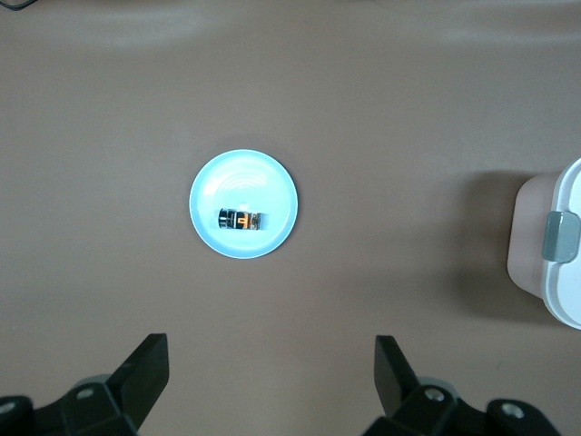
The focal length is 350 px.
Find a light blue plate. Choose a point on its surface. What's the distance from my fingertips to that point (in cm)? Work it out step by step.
Where the fingertips would meet: pixel (271, 355), depth ≈ 16.4 cm
Light blue plate: pixel (245, 181), depth ≈ 60.7 cm
Forward = object depth − fingertip depth = 60.7 − 16.4 = 44.3 cm
Right of the fingertips ≈ -7.2 cm
Down from the fingertips ≈ -13.2 cm
Total distance = √(forward² + right² + down²) = √(44.3² + (-7.2)² + (-13.2)²) = 46.8 cm
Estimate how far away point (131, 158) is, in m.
0.619
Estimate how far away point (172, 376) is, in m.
0.640
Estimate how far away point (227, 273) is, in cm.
62.5
